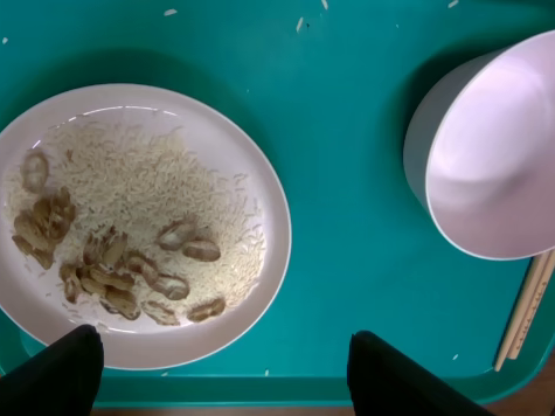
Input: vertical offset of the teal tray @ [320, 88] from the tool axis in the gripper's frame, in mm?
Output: The up/down offset of the teal tray @ [320, 88] from the tool axis, in the gripper's frame, is 40 millimetres up.
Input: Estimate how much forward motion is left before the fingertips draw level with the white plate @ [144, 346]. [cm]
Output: 12.4 centimetres or so.
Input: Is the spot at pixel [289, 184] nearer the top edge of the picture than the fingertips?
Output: Yes.
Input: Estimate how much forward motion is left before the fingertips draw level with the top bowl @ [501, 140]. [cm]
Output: 15.8 centimetres or so.
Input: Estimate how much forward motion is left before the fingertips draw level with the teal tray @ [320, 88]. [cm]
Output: 15.5 centimetres or so.
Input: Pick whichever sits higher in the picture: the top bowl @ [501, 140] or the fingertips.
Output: The top bowl @ [501, 140] is higher in the picture.
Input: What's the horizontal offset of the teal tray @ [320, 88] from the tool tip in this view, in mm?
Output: Roughly 54 millimetres to the right for the teal tray @ [320, 88].
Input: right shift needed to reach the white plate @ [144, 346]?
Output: No.
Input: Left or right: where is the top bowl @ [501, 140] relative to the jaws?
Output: Going by the photo, right.
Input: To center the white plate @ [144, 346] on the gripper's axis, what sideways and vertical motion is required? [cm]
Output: To center the white plate @ [144, 346] on the tool axis, the gripper moves 5.7 centimetres to the left and 12.8 centimetres down.
